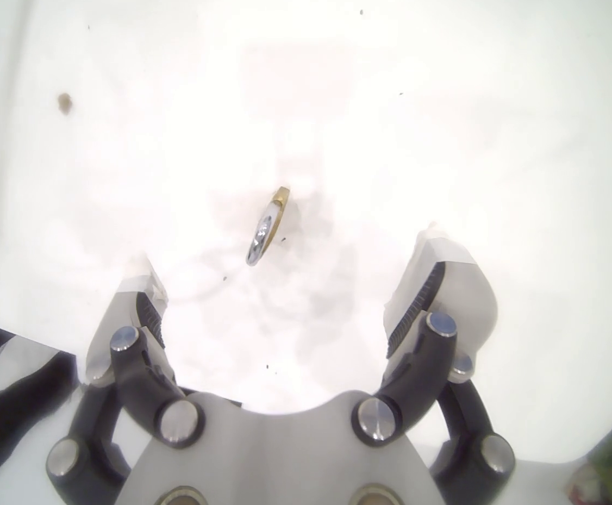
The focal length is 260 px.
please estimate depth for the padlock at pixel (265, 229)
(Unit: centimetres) 13.5
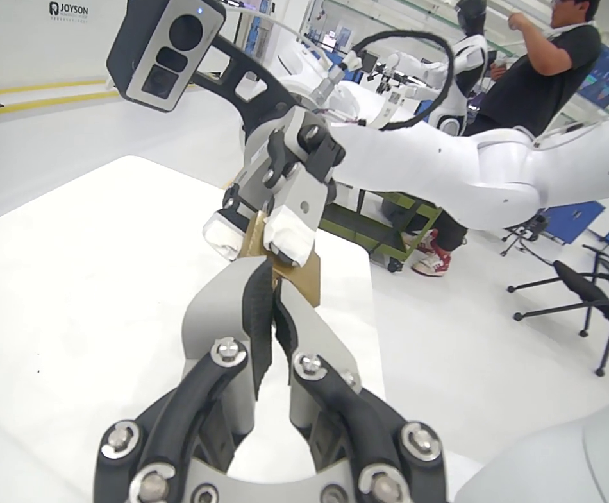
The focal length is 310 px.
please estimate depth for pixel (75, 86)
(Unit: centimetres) 248.4
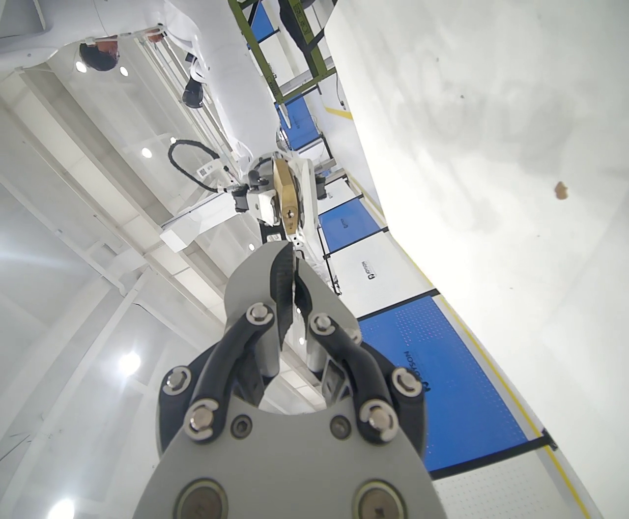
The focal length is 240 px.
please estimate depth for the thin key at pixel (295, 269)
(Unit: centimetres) 12.1
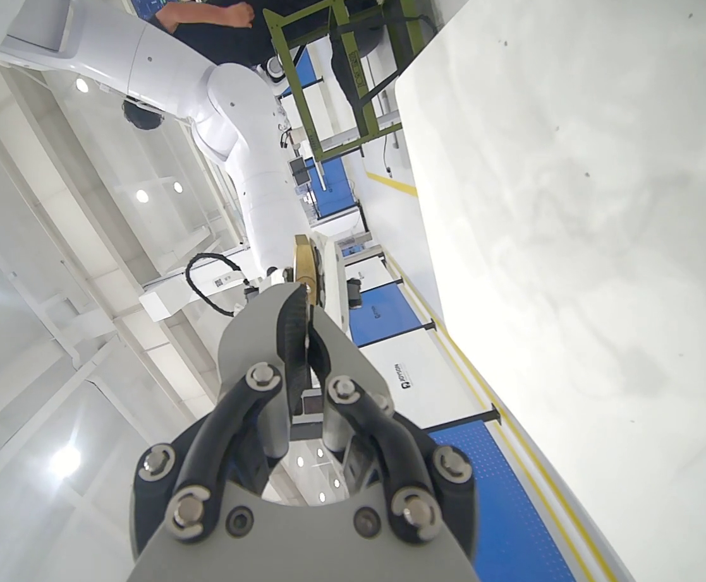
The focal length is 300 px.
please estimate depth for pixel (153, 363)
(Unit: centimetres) 369.5
